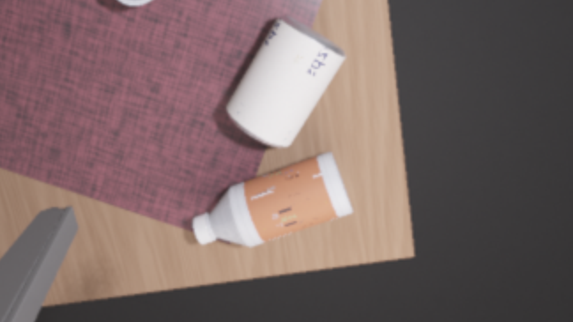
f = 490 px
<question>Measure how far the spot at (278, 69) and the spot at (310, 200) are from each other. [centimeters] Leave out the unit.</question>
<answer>13.4</answer>
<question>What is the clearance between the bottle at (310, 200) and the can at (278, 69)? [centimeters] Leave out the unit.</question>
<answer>2.6</answer>
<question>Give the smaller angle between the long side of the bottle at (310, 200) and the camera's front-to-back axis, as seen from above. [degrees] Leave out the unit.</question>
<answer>70</answer>
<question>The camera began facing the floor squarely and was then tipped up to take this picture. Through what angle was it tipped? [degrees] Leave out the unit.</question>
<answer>20</answer>
